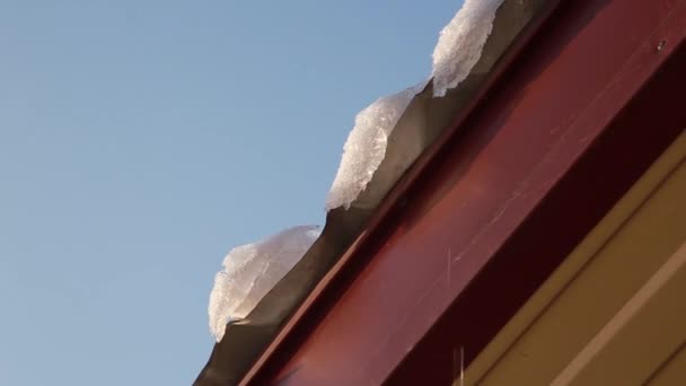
Based on the photo, the length of the melting snow clump at (367, 146) is estimated at 32 centimetres.
